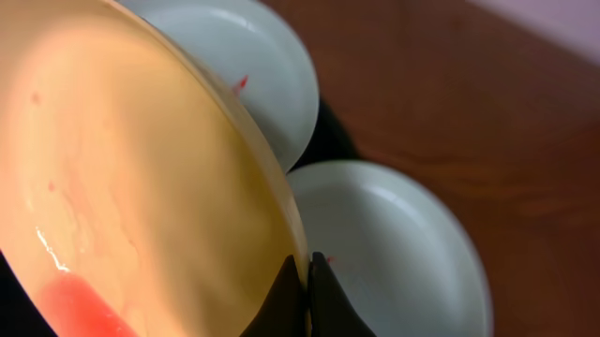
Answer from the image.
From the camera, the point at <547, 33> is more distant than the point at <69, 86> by 36.6 centimetres.
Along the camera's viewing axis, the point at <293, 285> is 7.3 centimetres out.
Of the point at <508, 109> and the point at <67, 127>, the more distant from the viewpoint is the point at <508, 109>.
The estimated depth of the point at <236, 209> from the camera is 12.6 centimetres.
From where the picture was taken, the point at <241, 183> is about 12.4 centimetres away.
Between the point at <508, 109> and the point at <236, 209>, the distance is 42.6 centimetres.
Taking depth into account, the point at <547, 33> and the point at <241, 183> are 62.6 centimetres apart.
